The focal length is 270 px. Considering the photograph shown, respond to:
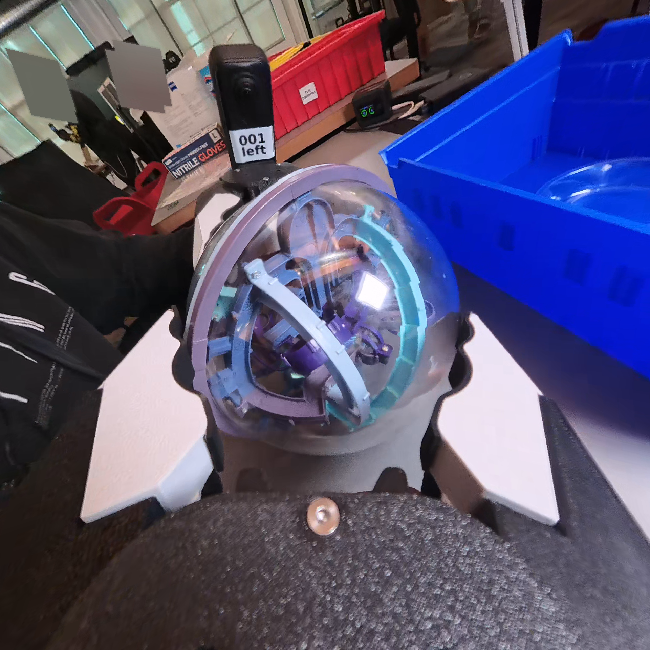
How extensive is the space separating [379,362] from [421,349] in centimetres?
2.0

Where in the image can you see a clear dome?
[605, 182]

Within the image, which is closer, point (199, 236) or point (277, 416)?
point (277, 416)

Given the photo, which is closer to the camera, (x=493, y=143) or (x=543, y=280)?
(x=543, y=280)

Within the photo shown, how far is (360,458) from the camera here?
0.647ft

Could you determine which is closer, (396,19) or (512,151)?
(512,151)

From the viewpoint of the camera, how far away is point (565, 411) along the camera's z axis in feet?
0.55

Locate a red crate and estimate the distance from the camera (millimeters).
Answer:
(330, 81), 659 millimeters

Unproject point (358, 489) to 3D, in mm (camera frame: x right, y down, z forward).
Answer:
(23, 112, 186)

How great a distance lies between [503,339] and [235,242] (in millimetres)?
204

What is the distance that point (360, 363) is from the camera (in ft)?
0.39

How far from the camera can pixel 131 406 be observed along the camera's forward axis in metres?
0.07

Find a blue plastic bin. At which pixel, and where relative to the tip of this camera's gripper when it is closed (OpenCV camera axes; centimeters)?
(527, 225), offset (12.1, -4.5, 1.0)

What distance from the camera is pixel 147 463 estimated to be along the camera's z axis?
0.201ft

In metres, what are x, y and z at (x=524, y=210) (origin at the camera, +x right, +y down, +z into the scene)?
(0.114, -0.066, 0.156)

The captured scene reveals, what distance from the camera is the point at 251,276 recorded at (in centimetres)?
11.3

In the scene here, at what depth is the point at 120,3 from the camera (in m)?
4.69

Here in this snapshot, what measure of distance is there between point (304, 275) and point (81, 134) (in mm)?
3826

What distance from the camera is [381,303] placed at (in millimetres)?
121

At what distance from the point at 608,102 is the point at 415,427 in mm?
347
